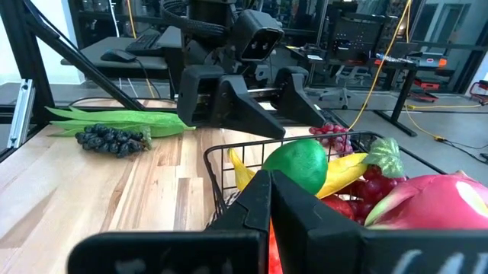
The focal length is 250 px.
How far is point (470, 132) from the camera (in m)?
2.953
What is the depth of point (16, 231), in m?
0.319
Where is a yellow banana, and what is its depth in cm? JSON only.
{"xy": [346, 170], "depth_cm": 32.2}
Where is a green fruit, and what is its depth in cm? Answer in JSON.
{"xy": [299, 159], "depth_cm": 17.3}
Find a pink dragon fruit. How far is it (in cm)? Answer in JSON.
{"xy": [436, 202], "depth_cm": 22.2}
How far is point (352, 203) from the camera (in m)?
0.331
